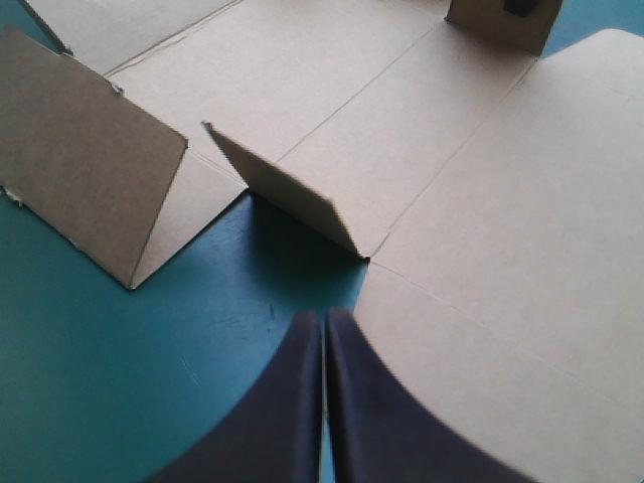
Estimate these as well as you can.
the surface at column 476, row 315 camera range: 29 centimetres.
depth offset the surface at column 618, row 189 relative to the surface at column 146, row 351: 7 centimetres.
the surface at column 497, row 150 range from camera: 38 centimetres.
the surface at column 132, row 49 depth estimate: 45 centimetres.
